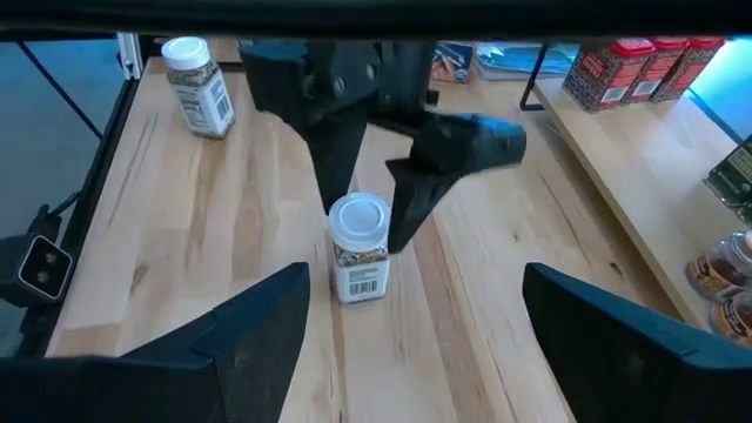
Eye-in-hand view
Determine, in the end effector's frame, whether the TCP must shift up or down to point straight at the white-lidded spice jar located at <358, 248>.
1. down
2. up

1.

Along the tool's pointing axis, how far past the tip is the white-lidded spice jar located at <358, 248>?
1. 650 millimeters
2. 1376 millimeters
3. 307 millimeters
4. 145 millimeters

4.

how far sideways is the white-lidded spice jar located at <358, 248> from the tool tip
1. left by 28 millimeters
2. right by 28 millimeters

1.

